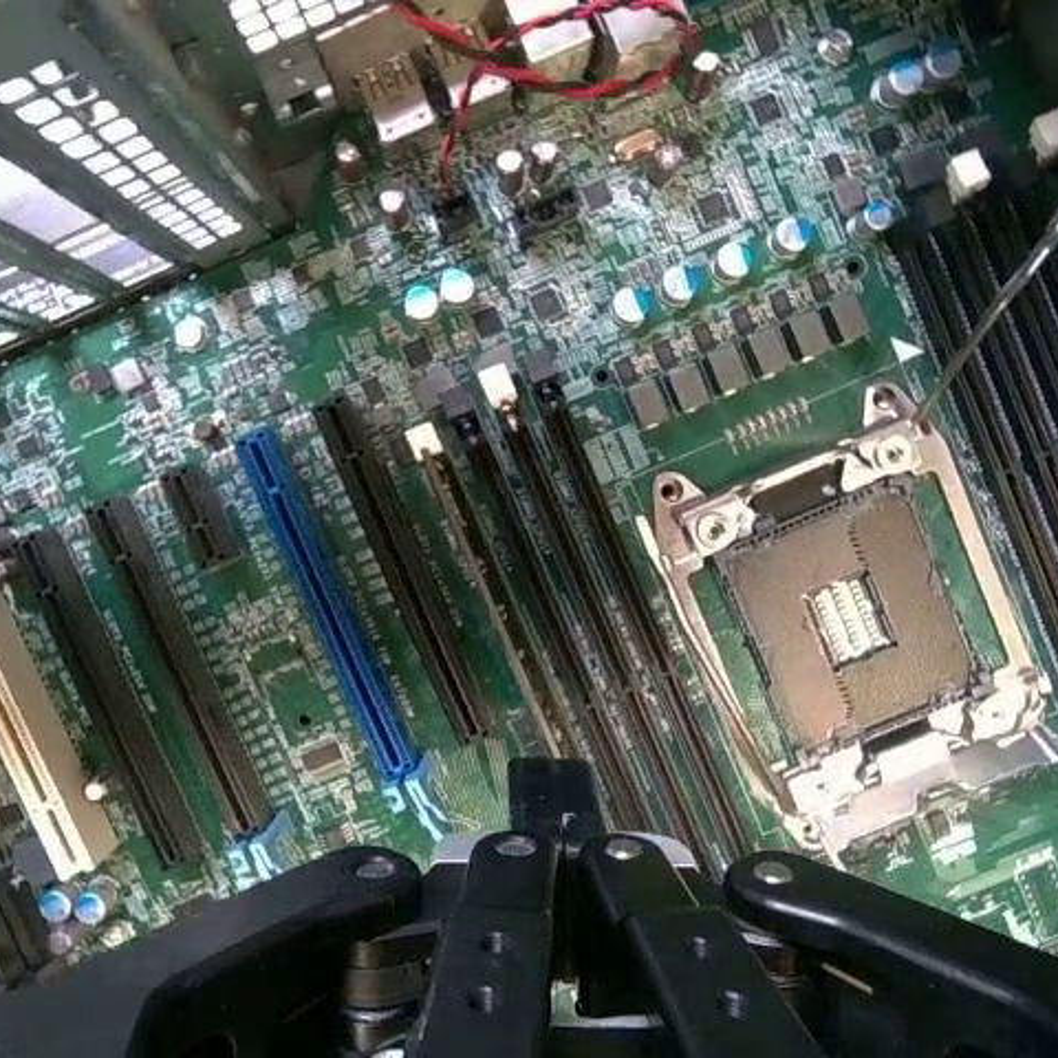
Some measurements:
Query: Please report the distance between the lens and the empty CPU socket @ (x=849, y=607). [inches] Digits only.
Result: 8.5
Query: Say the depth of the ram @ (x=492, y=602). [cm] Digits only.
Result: 21.5
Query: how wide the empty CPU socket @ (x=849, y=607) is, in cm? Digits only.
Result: 7.7
